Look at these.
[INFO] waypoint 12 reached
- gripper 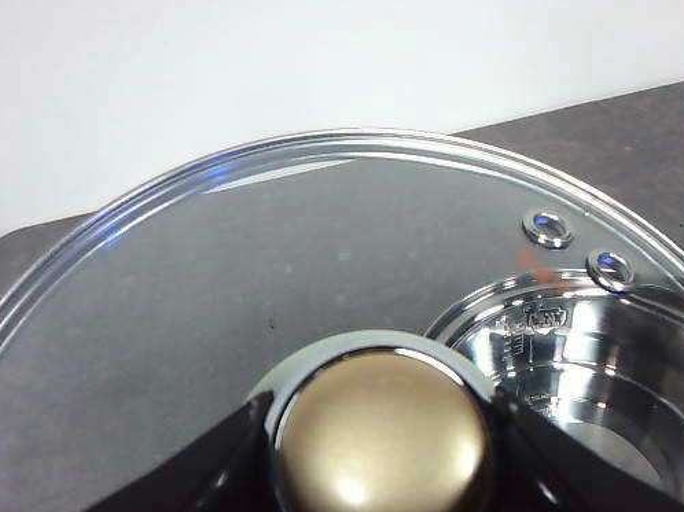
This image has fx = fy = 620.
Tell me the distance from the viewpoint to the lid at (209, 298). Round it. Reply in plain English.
Estimated at 57 cm.
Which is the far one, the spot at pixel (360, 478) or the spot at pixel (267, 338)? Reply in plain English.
The spot at pixel (267, 338), it's more distant.
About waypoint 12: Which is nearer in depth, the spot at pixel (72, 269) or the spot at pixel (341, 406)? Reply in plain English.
That would be the spot at pixel (341, 406).
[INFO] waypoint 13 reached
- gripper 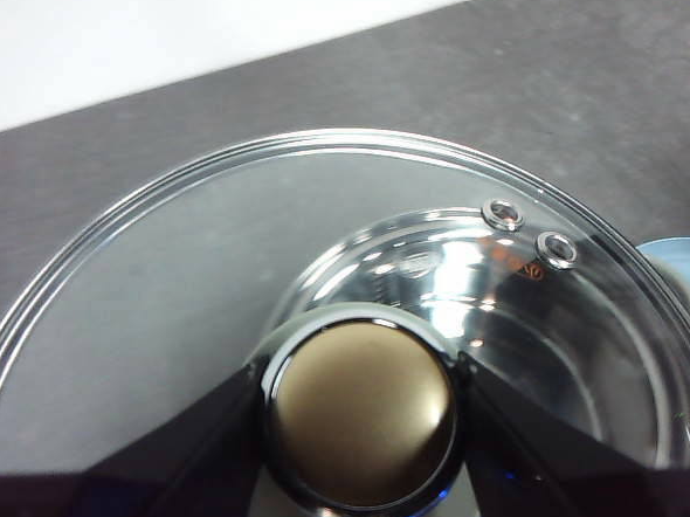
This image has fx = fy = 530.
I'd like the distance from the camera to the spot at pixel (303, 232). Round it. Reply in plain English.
It's 18 cm away.
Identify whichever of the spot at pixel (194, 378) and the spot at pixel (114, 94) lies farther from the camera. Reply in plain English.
That's the spot at pixel (114, 94).
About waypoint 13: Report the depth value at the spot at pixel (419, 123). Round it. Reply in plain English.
About 63 cm from the camera.
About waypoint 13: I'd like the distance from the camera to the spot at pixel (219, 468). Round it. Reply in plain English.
That's 9 cm.
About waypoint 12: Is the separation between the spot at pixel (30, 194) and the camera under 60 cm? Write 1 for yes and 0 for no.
0
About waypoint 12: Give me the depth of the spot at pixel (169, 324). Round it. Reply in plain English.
57 cm from the camera.
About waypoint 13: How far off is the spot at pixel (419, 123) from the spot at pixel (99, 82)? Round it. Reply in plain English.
Around 39 cm, point to point.
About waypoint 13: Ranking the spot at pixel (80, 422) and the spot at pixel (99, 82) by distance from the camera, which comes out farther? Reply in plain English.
The spot at pixel (99, 82) lies farther out.
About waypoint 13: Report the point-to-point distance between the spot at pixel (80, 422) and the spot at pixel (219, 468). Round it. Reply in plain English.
Close to 11 cm.
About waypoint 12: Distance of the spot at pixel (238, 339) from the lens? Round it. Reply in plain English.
Somewhere near 57 cm.
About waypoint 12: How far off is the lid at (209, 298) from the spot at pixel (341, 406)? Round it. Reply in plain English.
The distance is about 48 cm.
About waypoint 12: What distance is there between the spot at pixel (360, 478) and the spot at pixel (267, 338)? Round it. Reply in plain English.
approx 47 cm
